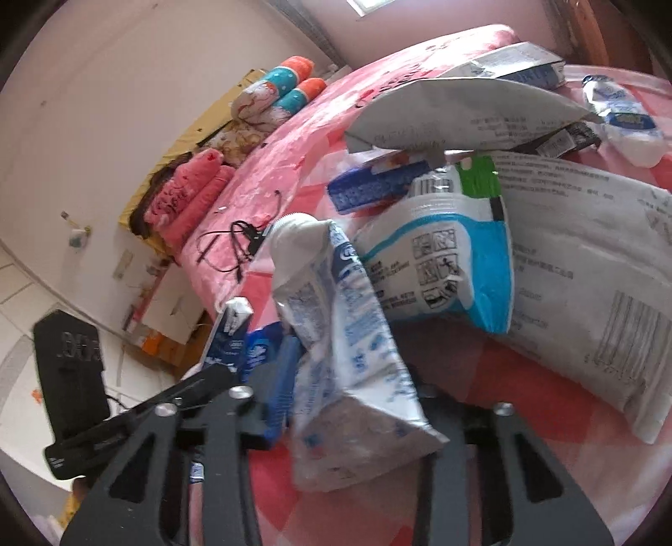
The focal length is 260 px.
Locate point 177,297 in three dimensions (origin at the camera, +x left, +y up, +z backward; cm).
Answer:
(113.6, -13.4, -157.4)

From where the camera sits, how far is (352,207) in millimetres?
166

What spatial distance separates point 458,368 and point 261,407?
82mm

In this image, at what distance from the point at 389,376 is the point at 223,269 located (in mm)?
665

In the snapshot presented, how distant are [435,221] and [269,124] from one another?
1.910m

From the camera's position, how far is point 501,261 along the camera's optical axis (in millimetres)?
70

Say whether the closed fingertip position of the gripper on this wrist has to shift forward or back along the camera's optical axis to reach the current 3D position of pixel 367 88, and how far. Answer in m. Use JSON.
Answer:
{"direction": "forward", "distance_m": 0.692}

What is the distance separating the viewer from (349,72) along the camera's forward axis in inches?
79.10

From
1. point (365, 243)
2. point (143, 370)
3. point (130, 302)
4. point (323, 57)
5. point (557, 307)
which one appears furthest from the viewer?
point (323, 57)

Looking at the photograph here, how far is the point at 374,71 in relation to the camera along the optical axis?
101.1 cm

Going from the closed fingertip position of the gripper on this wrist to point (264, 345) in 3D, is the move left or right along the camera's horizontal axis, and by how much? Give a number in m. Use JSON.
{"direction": "left", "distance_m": 0.051}

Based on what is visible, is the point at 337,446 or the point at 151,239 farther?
the point at 151,239

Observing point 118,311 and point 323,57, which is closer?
point 118,311

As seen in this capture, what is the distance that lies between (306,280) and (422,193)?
0.231 ft

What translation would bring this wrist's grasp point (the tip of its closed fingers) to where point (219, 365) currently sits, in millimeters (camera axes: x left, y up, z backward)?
(72, -15, -8)

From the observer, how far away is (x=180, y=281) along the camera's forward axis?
5.150 ft

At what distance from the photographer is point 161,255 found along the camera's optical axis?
170.8 cm

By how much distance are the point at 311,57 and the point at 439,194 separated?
3.049 m

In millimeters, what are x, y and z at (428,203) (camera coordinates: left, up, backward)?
(-33, 27, -87)

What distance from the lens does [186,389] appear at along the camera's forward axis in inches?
4.54

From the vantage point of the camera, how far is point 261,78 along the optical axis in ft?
4.654

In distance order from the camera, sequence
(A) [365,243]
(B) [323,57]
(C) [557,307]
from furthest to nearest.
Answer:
(B) [323,57] > (A) [365,243] > (C) [557,307]

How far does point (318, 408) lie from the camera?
0.079 meters

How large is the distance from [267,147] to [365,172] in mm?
1427

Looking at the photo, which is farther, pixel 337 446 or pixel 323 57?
pixel 323 57

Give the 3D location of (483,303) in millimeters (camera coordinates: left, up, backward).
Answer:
(-44, -8, -70)

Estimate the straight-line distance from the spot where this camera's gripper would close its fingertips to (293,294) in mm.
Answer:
37
